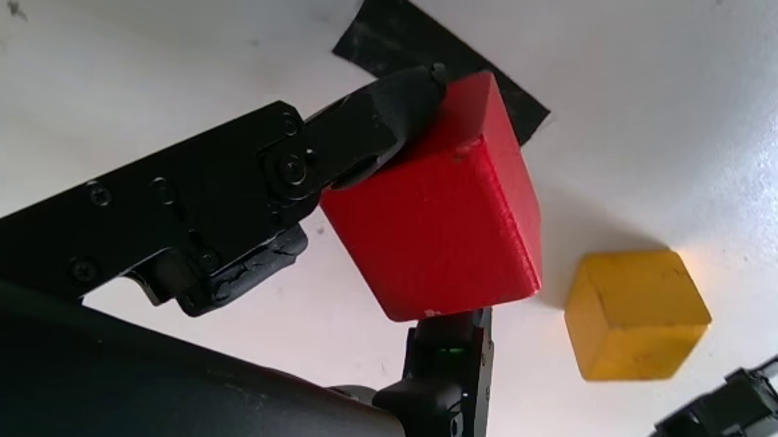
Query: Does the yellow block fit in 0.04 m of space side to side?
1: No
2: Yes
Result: 1
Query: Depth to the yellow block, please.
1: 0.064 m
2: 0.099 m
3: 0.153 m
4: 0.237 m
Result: 4
